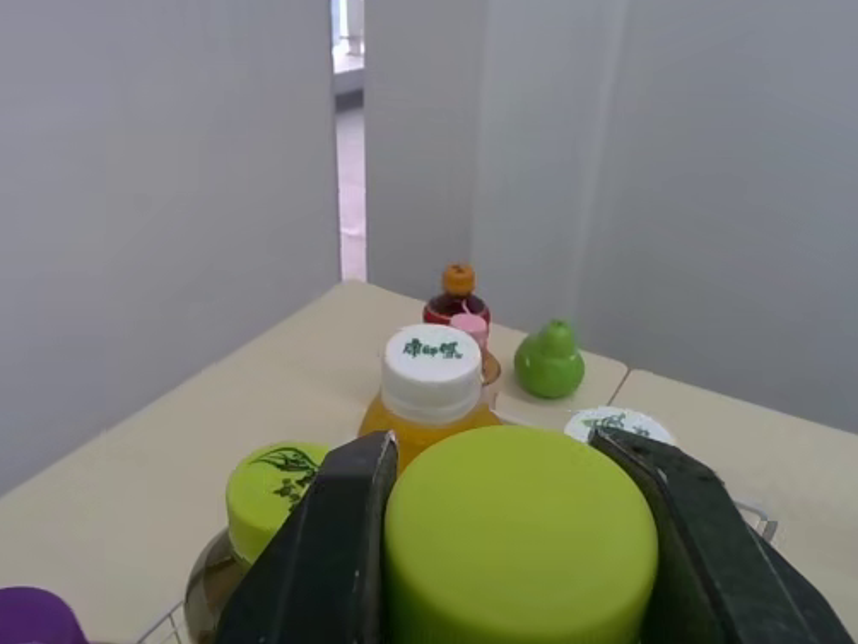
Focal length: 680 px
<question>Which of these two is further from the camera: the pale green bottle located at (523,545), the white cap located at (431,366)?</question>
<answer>white cap</answer>
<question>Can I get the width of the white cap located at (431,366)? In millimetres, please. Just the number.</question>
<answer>29</answer>
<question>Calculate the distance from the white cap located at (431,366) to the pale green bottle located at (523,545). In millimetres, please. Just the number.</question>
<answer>129</answer>
